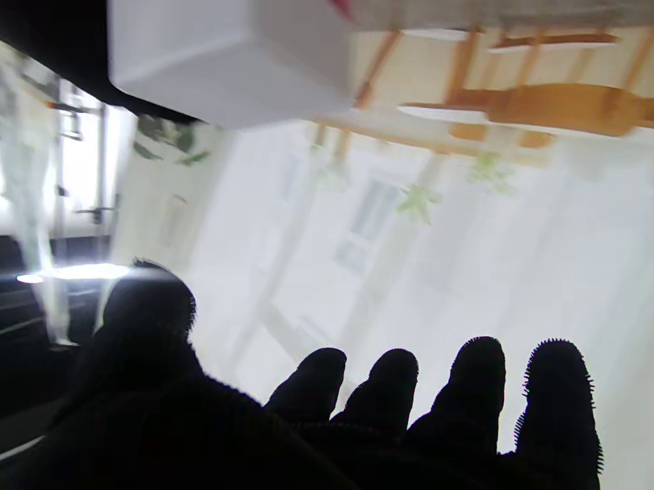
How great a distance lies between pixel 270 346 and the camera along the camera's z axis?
696 millimetres

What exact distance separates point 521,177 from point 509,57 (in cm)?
18.1

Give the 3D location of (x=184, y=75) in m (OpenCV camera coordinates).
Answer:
(-0.041, -0.049, 0.111)

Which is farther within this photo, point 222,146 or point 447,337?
point 222,146

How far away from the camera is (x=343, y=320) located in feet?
1.905

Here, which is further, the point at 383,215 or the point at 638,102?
the point at 383,215

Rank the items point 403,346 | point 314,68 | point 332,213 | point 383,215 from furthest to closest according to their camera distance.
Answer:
1. point 332,213
2. point 383,215
3. point 403,346
4. point 314,68

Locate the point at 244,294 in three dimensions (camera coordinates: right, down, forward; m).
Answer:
(-0.173, 0.105, 0.804)

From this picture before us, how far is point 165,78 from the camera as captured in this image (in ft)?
0.370

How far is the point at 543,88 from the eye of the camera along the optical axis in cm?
44.2

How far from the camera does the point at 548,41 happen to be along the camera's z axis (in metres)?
0.453

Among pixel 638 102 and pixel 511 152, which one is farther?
pixel 511 152

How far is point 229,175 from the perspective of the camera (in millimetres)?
887

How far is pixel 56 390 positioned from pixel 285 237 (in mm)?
3096

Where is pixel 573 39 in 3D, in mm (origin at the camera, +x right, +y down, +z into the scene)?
(295, -245, 428)

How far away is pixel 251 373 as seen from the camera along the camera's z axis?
71.8 cm

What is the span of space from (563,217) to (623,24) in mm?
220

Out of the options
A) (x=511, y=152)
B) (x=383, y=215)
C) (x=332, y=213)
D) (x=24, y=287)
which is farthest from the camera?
(x=24, y=287)

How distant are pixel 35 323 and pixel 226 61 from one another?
12.511ft

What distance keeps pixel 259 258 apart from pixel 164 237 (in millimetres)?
388

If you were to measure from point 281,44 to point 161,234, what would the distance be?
3.413 feet

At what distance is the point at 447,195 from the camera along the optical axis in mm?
501

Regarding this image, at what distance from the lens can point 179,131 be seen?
1.032 m
